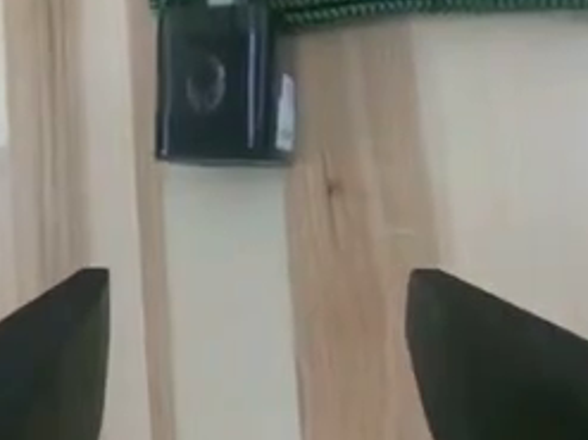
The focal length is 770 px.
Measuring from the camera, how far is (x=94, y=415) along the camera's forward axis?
0.311 feet

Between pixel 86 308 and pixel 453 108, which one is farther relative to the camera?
pixel 453 108

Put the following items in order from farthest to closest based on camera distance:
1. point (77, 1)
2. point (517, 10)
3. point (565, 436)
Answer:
point (77, 1) → point (517, 10) → point (565, 436)

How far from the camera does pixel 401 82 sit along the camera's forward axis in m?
0.207

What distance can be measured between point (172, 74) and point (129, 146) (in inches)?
1.74

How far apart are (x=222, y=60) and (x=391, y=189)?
0.057 m

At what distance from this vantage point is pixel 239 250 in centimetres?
21.8

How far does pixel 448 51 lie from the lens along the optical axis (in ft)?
0.671

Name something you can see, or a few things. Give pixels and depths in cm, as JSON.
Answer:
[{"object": "small square black charger block", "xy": [222, 89], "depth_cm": 18.5}]

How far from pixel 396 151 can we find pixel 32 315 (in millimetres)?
137

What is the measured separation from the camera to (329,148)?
0.695ft

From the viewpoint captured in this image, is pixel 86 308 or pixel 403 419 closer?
pixel 86 308

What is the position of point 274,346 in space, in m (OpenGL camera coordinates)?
(-0.006, -0.034, -0.216)

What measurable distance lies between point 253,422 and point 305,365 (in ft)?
0.072

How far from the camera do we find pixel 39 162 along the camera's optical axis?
9.16 inches

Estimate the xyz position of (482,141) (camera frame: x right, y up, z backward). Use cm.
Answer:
(4.7, 2.0, -20.3)

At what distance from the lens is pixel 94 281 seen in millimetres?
99

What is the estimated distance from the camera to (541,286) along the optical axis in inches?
7.88
